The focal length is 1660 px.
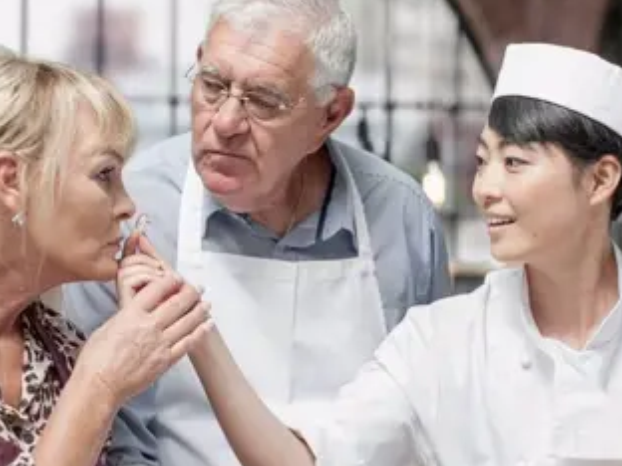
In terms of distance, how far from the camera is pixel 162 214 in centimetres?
294

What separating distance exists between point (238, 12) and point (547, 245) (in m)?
0.66

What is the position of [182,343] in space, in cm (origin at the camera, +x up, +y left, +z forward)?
(-15, 18, 227)

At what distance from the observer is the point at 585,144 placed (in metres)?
2.59

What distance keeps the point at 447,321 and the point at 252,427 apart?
15.8 inches

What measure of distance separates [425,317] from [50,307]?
609 millimetres

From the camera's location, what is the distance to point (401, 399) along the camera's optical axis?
105 inches

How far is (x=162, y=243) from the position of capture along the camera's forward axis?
115 inches

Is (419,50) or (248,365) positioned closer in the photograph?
(248,365)

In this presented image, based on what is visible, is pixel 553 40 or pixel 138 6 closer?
pixel 553 40

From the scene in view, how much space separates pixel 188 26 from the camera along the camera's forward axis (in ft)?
30.0

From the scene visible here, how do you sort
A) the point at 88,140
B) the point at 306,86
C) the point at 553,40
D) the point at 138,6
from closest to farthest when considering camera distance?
the point at 88,140 < the point at 306,86 < the point at 553,40 < the point at 138,6

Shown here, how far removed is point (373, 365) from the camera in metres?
2.73

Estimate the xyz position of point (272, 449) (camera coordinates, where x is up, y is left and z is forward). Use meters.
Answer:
(-0.33, 0.06, 2.53)

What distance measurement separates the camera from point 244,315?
295cm

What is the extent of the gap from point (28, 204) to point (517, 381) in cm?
83

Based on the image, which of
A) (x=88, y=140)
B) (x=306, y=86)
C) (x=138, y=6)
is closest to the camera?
(x=88, y=140)

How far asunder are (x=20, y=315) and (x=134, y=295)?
226mm

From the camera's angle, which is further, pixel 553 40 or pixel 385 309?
pixel 553 40

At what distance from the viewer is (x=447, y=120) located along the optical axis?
9.41 meters

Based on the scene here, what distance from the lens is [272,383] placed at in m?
2.95

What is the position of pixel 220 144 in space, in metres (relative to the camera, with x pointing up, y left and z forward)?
(0.15, 0.15, 2.77)

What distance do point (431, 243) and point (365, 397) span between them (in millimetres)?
531
